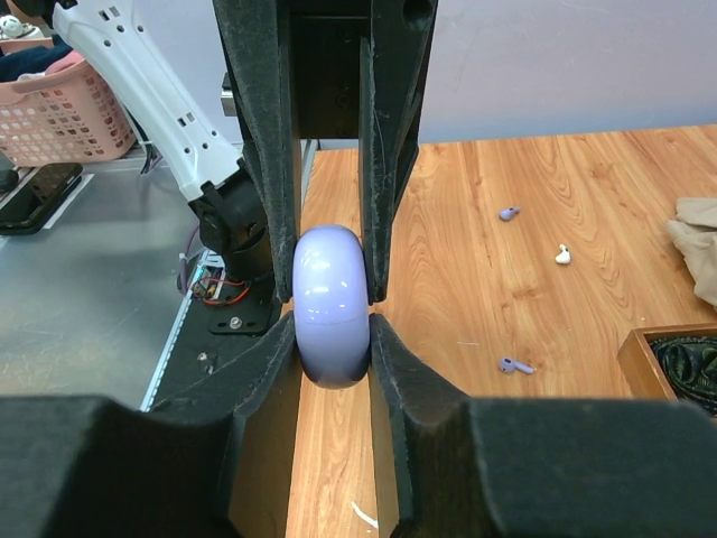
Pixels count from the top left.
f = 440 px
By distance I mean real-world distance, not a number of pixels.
<question>Kindly provide the distance between the point at (623,286) and the point at (657,228). No need to be exact. Reply in plain English.</question>
<answer>Just about 12 centimetres.</answer>
<question>Kindly provide the distance between the point at (54,103) and the point at (362,482). No need to be exact. Reply in plain English.</question>
<answer>Just about 74 centimetres.</answer>
<question>Kindly provide the distance between the point at (122,92) and the point at (366,438). No need to be exact. Reply in plain English.</question>
<answer>Just about 39 centimetres.</answer>
<question>what's the gap in depth from the point at (366,438) to the point at (54,103)
No need to be exact. Reply in plain English.</question>
<answer>About 29 centimetres.</answer>
